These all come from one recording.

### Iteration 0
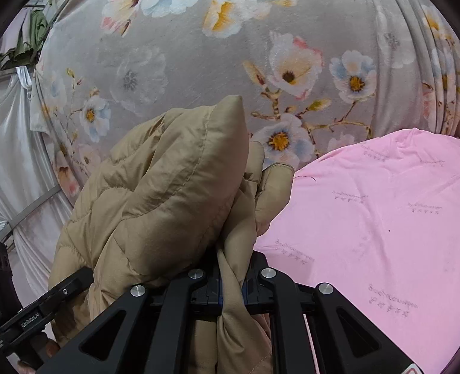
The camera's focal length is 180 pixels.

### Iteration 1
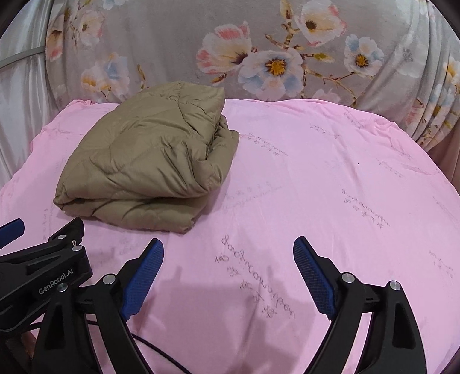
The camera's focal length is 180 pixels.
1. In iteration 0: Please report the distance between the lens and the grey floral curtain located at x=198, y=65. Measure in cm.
40.9
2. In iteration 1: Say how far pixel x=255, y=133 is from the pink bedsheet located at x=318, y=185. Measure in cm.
20.1
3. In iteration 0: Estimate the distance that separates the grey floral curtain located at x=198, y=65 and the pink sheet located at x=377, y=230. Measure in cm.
57.1
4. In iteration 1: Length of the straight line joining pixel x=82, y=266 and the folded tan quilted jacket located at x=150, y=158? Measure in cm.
13.2
